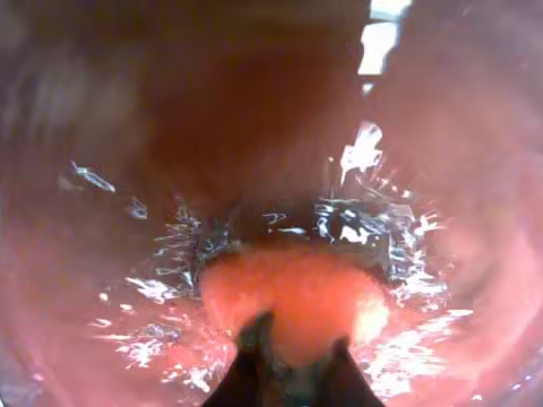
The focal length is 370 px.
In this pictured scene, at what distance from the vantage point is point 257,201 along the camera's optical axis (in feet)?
0.254

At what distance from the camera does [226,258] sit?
0.086m

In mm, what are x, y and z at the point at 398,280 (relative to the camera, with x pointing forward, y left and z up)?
(90, -32, -19)

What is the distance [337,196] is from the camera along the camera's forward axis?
0.250ft

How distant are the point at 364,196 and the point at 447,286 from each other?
37 millimetres

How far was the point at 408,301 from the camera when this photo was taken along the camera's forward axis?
0.094 m

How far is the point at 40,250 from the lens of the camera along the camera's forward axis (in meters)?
0.085

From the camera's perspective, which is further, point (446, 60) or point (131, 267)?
point (131, 267)

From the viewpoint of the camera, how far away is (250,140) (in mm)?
70

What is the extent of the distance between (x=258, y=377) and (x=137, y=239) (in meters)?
0.040

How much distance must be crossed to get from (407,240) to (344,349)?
0.028 m

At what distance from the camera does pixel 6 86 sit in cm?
6.5

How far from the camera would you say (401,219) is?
0.260ft

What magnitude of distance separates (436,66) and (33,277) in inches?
3.89

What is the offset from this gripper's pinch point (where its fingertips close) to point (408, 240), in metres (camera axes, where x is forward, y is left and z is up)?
(-0.013, -0.027, 0.025)

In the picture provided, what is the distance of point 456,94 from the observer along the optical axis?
6.4cm

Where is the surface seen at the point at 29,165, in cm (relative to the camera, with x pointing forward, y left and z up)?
(7.4, 4.7, 0.7)

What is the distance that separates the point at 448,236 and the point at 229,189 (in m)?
0.051

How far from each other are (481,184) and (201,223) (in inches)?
2.36

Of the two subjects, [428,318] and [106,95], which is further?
[428,318]

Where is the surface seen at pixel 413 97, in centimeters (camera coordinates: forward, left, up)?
(6.5, -2.6, 1.9)

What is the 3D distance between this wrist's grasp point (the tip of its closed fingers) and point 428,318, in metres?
0.038

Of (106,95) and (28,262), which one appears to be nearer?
(106,95)

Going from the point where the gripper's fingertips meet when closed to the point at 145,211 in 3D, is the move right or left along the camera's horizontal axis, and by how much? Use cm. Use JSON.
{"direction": "left", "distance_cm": 3.1}
